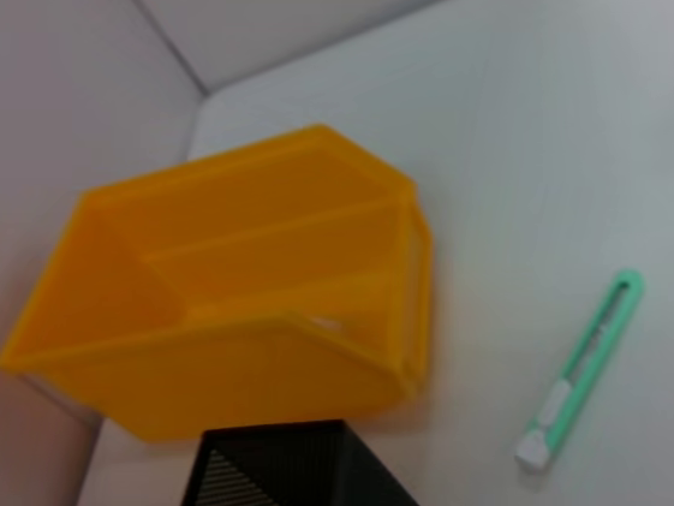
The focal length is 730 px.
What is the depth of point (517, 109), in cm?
55.3
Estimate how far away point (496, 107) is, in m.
0.565
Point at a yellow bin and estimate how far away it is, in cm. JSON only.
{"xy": [236, 305], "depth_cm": 53.3}
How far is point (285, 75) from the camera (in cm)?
74.0
